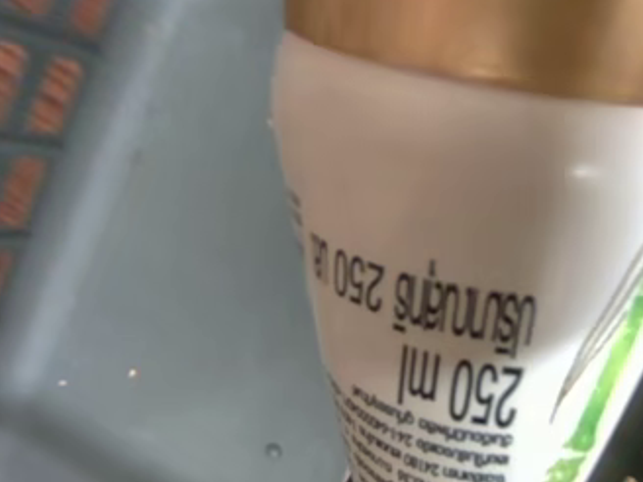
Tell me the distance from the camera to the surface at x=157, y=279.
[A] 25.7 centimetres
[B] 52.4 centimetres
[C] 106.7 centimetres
[A]
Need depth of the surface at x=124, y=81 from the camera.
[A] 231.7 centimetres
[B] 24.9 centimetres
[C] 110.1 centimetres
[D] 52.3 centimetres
[B]
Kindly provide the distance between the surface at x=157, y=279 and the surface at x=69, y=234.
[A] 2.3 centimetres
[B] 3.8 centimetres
[B]
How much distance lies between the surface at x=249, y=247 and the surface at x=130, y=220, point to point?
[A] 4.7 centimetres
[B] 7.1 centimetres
[A]
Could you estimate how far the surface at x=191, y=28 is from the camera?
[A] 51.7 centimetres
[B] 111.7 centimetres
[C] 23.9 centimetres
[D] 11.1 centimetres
[C]
